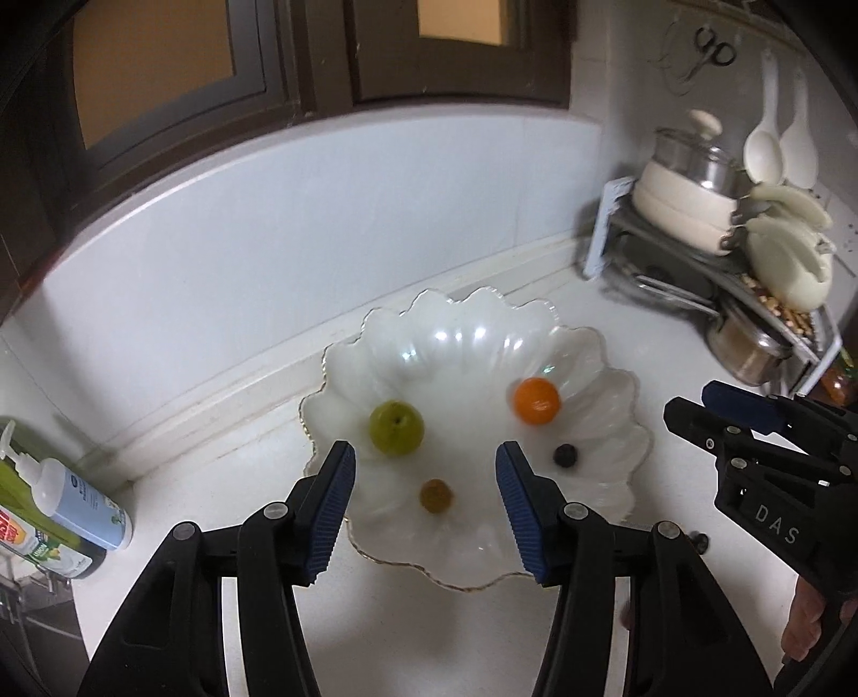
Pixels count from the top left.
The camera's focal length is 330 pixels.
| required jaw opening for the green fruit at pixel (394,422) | 5 centimetres |
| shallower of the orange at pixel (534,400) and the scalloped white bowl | the orange |
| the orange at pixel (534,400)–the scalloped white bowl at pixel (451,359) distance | 10 centimetres |
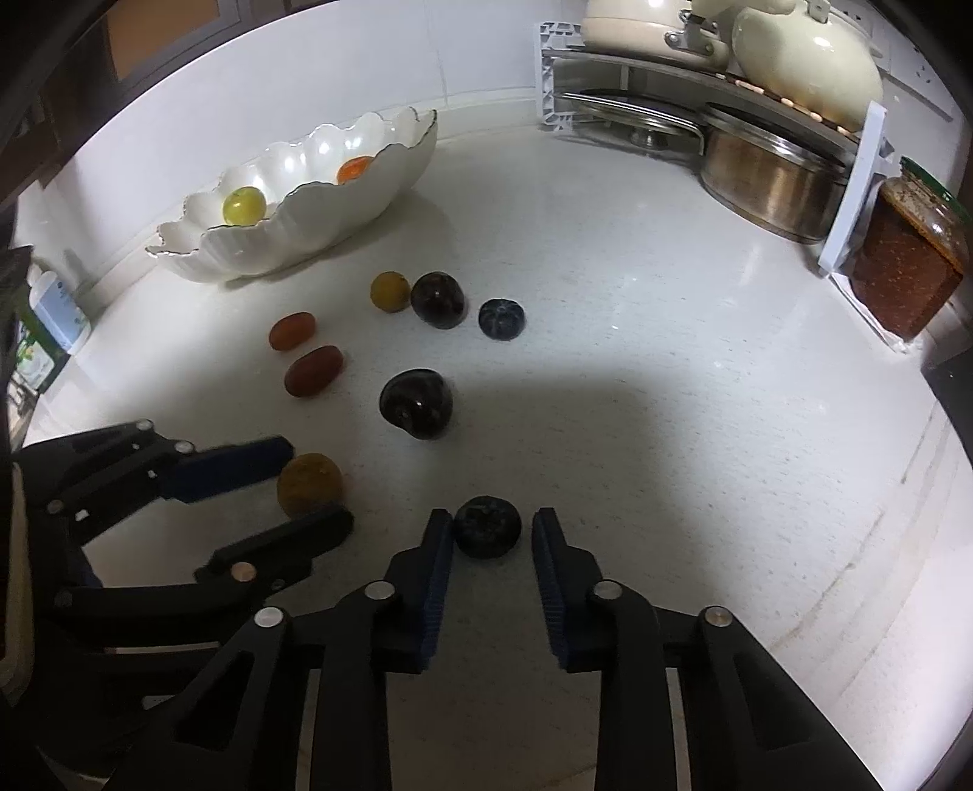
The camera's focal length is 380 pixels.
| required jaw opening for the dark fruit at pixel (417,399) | 3 centimetres |
